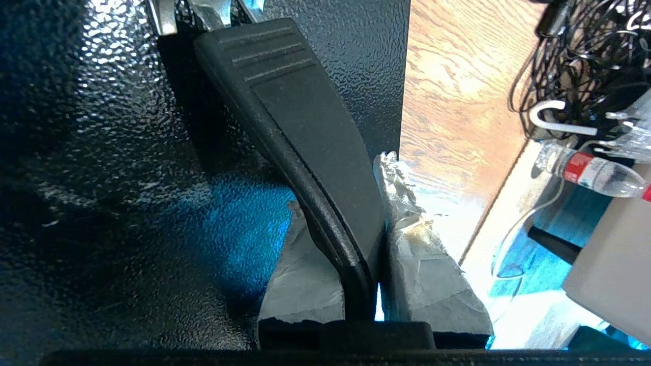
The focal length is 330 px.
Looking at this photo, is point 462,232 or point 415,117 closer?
point 415,117

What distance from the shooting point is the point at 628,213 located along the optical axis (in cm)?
68.6

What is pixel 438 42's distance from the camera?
471 millimetres

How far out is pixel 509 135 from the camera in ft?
2.23

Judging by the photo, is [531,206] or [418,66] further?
[531,206]

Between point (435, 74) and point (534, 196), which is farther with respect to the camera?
point (534, 196)

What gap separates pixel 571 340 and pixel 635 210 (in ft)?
6.34

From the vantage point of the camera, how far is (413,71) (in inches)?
18.29

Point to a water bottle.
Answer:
(590, 170)

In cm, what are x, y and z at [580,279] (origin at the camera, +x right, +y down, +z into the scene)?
(58.3, 21.2, 74.0)

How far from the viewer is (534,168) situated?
76.5 cm

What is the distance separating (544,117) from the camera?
2.266 ft

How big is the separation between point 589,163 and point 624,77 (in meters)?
0.18

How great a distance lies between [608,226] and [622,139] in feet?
0.83

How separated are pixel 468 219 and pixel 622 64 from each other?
0.43 metres

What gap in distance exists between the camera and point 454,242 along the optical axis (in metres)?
0.71

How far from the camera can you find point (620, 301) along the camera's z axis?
2.227ft

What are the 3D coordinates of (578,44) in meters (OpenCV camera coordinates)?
(0.481, -0.268, 0.615)
